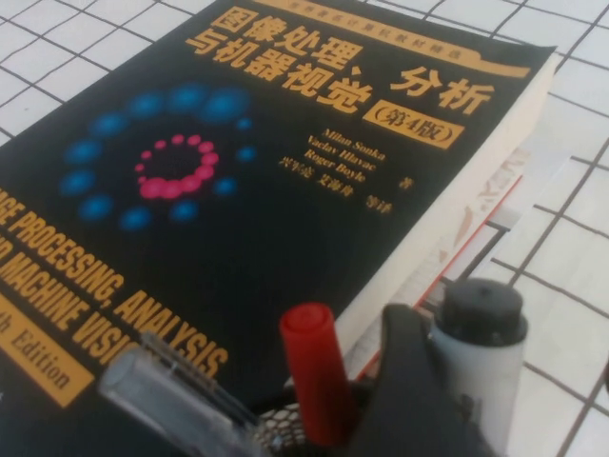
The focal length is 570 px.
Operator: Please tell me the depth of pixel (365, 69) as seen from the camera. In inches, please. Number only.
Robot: 10.6
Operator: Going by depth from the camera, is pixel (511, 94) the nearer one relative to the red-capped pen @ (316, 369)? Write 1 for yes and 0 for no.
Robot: 0
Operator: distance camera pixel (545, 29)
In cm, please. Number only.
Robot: 36.8
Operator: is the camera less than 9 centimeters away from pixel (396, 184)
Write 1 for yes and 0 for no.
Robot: 0
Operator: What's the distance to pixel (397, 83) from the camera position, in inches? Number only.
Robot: 10.2
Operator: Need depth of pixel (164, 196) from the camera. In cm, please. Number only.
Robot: 23.4
